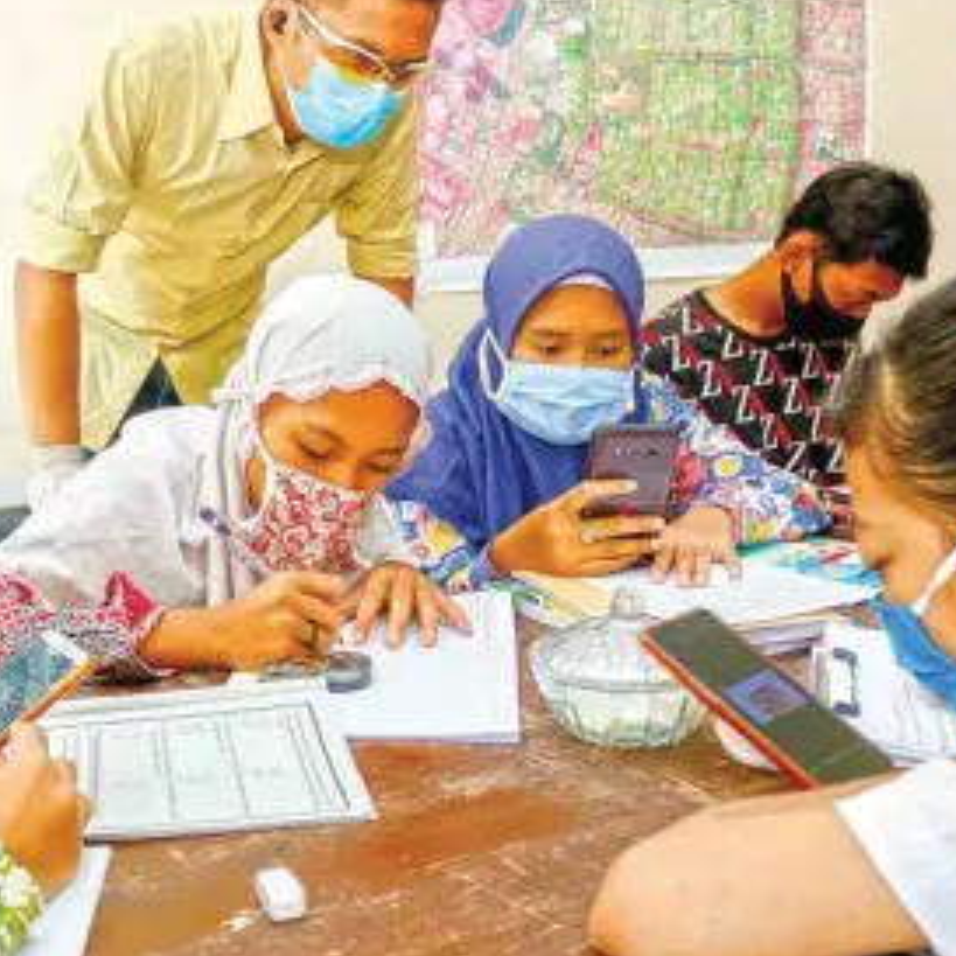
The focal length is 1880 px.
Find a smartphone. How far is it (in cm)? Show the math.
Pixel: (761, 702)
Opposite edges: (656, 625), (866, 775)
Span in the image = sqrt((866 - 656)^2 + (775 - 625)^2) = 258 px
Real span ≈ 16.4 cm
Distance from the camera = focal length * real span / span in the image = 1880 * 16.4 / 258 = 119.5 cm
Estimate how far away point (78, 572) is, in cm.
151.3
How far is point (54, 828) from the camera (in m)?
1.059
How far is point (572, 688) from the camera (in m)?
1.263
